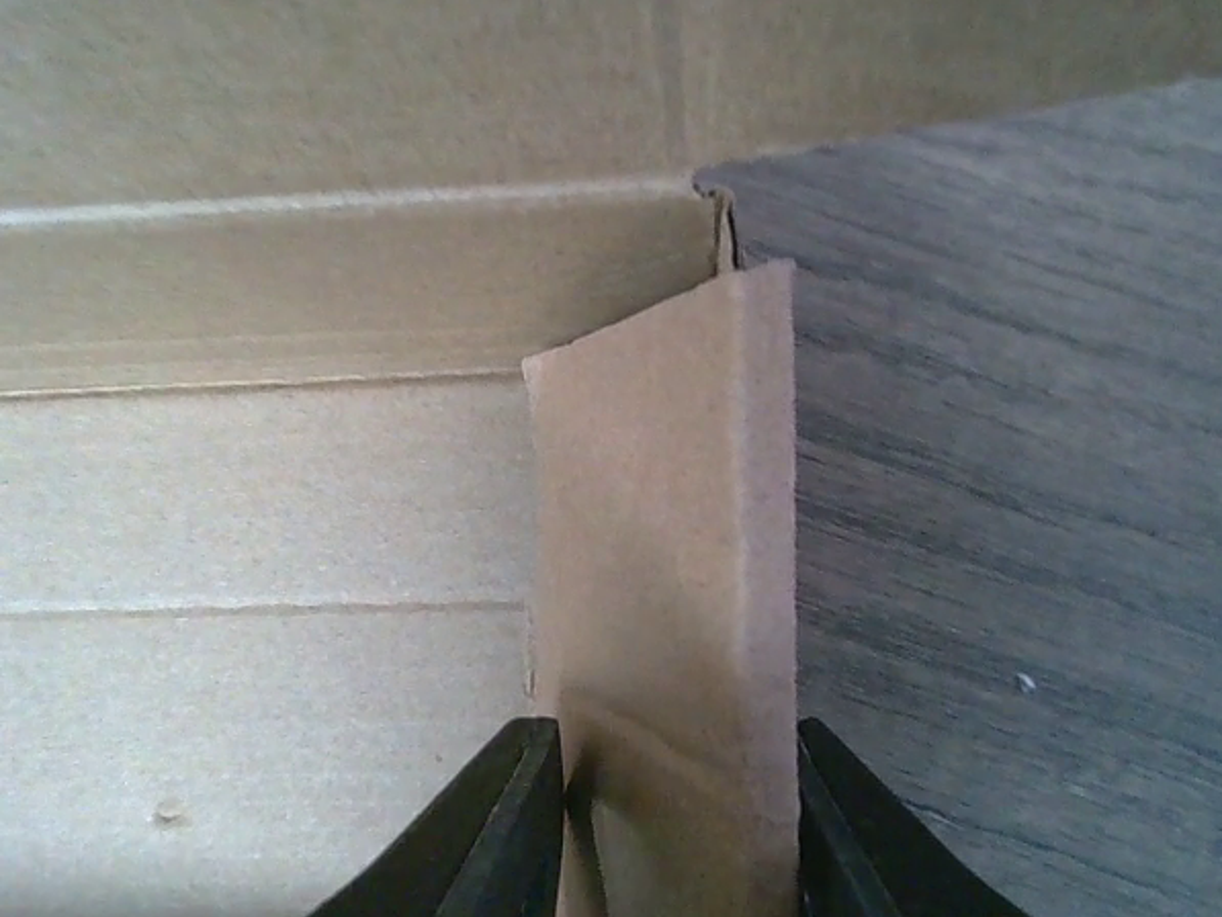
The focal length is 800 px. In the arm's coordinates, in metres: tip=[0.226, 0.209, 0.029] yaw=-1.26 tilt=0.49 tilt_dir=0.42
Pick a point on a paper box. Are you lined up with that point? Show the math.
Paper box: at (301, 213)
Going straight down, the gripper lands at: (664, 767)
Offset right in the picture ≈ -0.056 m
Offset up in the picture ≈ 0.076 m
Picture right, in the arm's axes = (cos(yaw), sin(yaw)) = (cos(-1.26), sin(-1.26)) = (0.306, -0.952)
Picture up, in the arm's axes = (-sin(yaw), cos(yaw)) = (0.952, 0.306)
Move = offset right · picture right + offset up · picture up = -0.056 · (0.306, -0.952) + 0.076 · (0.952, 0.306) = (0.055, 0.077) m
Target = tip + move = (0.226, 0.209) + (0.055, 0.077) = (0.281, 0.286) m
Length of the move = √(0.055² + 0.077²) = 0.095 m
Lined up (within 0.02 m)? 0.095 ≥ 0.02, so no
